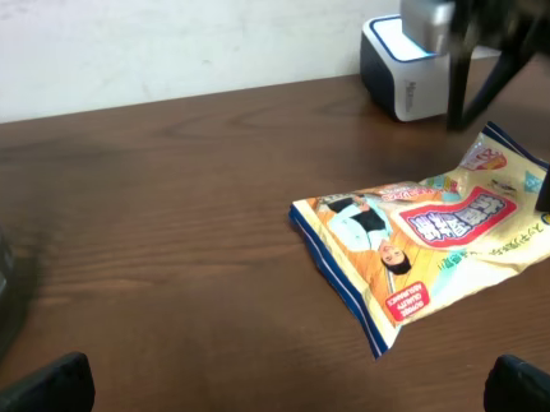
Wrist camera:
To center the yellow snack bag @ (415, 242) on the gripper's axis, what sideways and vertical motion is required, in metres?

0.094 metres to the right; 0.068 metres down.

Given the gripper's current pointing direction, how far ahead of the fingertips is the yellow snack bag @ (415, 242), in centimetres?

19.4 centimetres.

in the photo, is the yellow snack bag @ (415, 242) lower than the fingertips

No.

